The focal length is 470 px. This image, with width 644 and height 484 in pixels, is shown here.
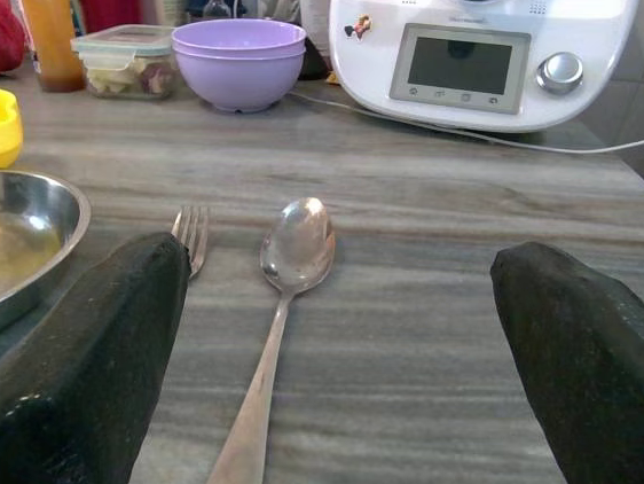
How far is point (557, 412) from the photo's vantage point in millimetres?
79

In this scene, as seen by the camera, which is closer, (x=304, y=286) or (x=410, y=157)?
(x=304, y=286)

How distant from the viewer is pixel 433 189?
14.04 inches

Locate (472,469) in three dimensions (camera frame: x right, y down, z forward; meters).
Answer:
(0.053, 0.080, 0.167)

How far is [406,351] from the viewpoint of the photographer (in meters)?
0.21

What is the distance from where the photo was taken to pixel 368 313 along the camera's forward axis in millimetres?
233

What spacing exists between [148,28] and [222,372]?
521 millimetres

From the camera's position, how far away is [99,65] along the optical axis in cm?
48.5

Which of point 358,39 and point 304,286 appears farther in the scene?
point 358,39

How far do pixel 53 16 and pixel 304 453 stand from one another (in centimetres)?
53.2

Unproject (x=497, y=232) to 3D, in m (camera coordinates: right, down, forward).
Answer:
(0.115, -0.007, 0.308)

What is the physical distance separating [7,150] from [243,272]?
0.16 m

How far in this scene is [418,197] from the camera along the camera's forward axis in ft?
1.13

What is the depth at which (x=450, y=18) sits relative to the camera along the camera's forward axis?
451 mm

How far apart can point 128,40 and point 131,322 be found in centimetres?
51.5

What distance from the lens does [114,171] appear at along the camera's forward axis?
0.35m

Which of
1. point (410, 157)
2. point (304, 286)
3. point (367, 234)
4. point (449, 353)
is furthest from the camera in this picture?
point (410, 157)

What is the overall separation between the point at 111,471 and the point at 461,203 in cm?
31.0

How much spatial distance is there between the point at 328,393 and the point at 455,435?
5.1 cm

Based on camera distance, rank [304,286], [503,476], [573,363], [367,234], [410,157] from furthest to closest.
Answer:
[410,157] > [367,234] > [304,286] > [503,476] > [573,363]

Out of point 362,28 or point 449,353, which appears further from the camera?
point 362,28

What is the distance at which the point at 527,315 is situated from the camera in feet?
0.29

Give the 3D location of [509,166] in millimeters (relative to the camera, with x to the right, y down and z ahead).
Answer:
(162, -65, 404)
